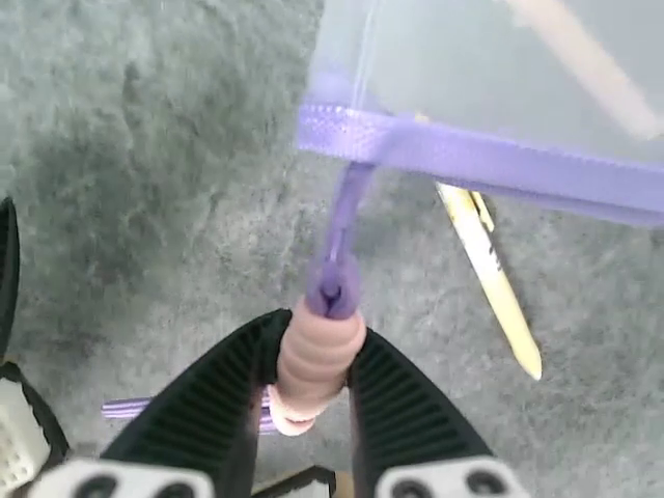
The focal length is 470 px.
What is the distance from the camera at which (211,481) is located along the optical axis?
72mm

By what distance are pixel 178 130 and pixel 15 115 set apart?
0.216ft

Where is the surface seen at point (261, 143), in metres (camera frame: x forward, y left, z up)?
(0.190, 0.033, 0.043)

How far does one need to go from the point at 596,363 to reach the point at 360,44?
187mm

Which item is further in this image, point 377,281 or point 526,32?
point 377,281

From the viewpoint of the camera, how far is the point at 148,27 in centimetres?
17.4

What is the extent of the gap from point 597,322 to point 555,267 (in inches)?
1.49

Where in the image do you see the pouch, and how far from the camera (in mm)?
[498, 93], 182 mm

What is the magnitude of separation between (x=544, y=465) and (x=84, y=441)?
0.834ft

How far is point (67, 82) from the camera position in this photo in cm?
18.2

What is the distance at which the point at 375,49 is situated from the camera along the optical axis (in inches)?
6.91

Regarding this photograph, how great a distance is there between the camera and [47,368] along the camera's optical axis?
237mm

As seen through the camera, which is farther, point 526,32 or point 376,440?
point 526,32

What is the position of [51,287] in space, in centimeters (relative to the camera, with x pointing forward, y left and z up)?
(21.7, 13.5, -1.8)

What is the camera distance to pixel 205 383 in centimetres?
9.5

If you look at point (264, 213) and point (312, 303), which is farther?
point (264, 213)

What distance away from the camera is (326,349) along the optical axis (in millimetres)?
104

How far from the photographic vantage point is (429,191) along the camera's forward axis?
0.648 ft
